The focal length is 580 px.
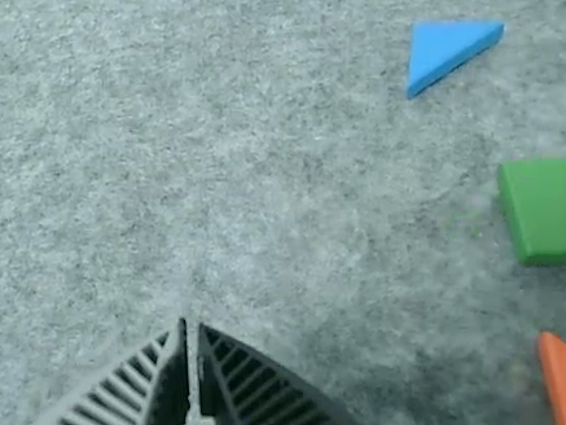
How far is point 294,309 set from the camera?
194 millimetres

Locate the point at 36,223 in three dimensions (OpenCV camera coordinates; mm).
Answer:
(-97, 4, 227)

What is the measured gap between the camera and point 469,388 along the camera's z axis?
0.564 feet

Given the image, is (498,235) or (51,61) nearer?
(498,235)

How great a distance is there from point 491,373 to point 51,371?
0.141m

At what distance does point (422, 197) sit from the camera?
0.691 feet

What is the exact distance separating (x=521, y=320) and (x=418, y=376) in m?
0.036

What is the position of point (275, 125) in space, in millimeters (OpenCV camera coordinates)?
(-3, -35, 238)

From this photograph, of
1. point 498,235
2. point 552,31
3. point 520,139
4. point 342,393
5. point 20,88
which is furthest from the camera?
point 20,88

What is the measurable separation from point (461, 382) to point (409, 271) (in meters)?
0.039

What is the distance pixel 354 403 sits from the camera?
0.570 ft

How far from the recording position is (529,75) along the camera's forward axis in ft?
0.771

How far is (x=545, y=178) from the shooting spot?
19.4 cm

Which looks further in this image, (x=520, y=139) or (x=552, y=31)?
(x=552, y=31)

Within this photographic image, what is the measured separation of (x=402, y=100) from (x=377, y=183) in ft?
0.134

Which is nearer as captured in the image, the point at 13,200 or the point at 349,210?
the point at 349,210

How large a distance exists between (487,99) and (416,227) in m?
0.064

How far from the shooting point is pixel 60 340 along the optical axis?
0.199 meters

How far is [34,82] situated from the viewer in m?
0.275

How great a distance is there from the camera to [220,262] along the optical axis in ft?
0.678

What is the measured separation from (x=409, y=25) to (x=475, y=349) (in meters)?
0.145

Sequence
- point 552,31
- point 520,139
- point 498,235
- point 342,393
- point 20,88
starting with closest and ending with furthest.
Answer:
point 342,393
point 498,235
point 520,139
point 552,31
point 20,88

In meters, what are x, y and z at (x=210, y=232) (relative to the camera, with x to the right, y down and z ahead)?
(-0.027, 0.007, 0.214)
